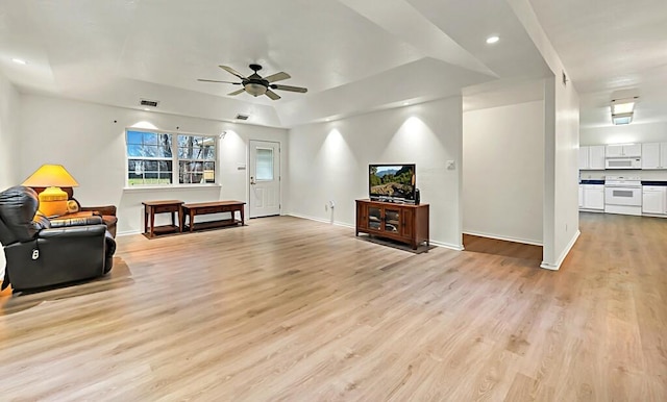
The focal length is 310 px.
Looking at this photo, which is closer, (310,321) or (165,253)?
(310,321)

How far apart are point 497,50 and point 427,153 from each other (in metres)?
2.39

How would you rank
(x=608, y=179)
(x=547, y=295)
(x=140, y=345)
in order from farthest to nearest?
(x=608, y=179) → (x=547, y=295) → (x=140, y=345)

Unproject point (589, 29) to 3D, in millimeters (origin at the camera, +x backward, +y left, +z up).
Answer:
(-3049, -2512, 1683)

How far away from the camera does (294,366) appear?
1995 millimetres

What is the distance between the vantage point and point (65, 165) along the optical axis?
5.47m

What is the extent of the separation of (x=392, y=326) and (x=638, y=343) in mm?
1746

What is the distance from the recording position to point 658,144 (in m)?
8.22

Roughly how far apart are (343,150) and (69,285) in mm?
5218

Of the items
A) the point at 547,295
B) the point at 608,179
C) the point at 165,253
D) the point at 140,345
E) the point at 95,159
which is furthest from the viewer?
the point at 608,179

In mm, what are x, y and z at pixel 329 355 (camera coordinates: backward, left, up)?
(-2109, 25, -1051)

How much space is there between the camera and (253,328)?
2.47 meters

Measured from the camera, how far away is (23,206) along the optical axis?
2971 millimetres

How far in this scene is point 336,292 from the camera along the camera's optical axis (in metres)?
3.20

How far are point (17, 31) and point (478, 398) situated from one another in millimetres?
4587

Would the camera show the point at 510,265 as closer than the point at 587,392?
No

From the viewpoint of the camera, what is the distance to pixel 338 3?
2824 millimetres

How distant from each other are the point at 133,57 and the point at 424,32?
3.79m

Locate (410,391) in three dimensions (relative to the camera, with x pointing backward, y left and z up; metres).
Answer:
(-1.77, -0.44, -1.08)

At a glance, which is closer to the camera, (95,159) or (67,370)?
(67,370)

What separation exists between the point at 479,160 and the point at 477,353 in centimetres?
466

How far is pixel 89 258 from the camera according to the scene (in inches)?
133

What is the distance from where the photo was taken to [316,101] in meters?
6.59
